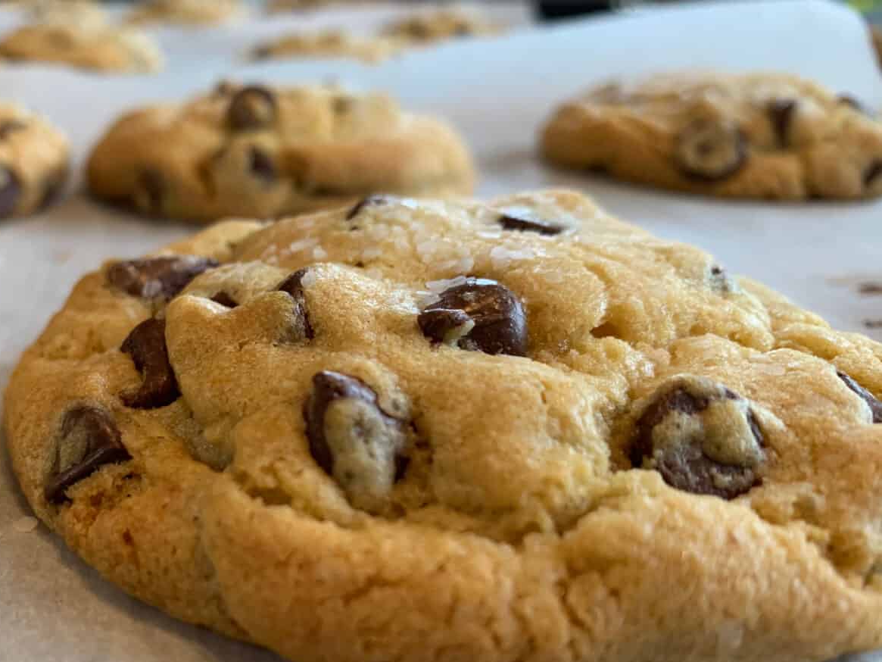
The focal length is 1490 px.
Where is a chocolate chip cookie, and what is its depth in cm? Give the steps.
Location: (273, 152)
Endpoints: (89, 159), (461, 145)
Apparent size = √((461 - 89)² + (159 - 145)²) = 372 px
True size ≈ 7.6 cm
Distance = focal length × true size / apparent size = 1490 × 7.6 / 372 = 30.4 cm
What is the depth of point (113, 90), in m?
0.36
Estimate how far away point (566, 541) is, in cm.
17.7
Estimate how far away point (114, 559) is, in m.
0.19
